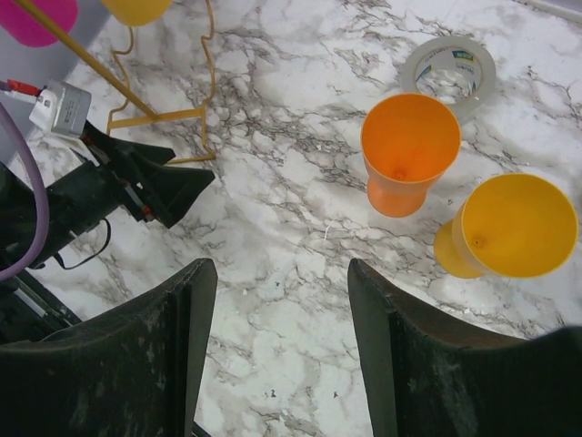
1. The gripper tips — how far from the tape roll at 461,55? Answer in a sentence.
Distance is 0.431 m.
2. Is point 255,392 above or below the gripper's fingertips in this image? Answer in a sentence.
In the image, point 255,392 is below the gripper's fingertips.
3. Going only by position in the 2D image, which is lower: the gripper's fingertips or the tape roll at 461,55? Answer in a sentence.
The gripper's fingertips are lower in the 2D image.
